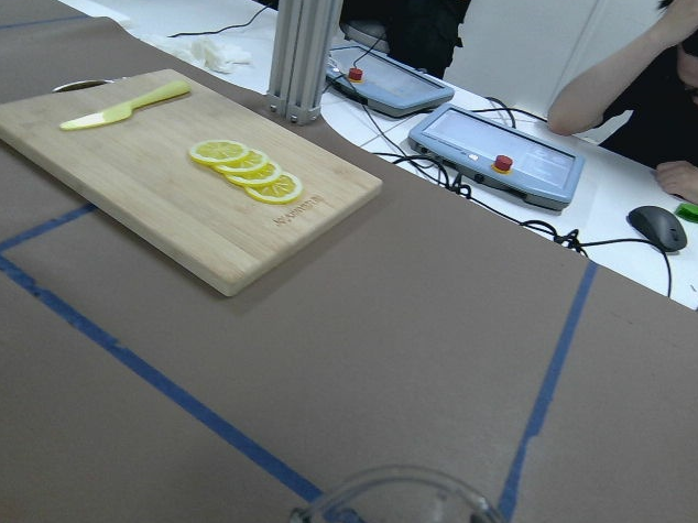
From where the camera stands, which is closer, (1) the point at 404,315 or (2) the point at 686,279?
(1) the point at 404,315

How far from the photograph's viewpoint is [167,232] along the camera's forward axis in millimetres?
412

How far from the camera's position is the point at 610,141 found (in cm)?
118.1

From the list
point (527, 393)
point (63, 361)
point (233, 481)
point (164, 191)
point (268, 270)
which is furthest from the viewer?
point (164, 191)

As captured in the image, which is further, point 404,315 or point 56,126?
point 56,126

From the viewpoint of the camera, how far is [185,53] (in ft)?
3.20

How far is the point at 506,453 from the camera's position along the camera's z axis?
343 mm

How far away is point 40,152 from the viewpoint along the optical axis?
1.504 feet

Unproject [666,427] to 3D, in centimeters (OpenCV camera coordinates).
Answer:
(24.6, 12.9, 39.3)

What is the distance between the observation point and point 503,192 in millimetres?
853

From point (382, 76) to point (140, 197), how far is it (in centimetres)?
77.1

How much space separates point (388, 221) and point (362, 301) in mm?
127

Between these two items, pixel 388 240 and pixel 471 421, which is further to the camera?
pixel 388 240

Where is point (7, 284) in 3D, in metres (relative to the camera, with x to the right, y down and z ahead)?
(-0.240, 0.016, 0.358)

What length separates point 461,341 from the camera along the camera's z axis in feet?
1.36

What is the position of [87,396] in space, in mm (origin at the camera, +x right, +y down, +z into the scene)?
(-158, 82, 308)

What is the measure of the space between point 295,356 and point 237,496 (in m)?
0.11

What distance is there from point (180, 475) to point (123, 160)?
31.1 cm

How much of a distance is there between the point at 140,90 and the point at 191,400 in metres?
0.41

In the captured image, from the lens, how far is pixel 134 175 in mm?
463

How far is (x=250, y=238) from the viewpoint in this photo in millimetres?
430

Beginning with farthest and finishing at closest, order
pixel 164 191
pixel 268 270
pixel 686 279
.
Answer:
pixel 686 279 → pixel 164 191 → pixel 268 270

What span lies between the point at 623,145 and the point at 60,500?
1.24 metres
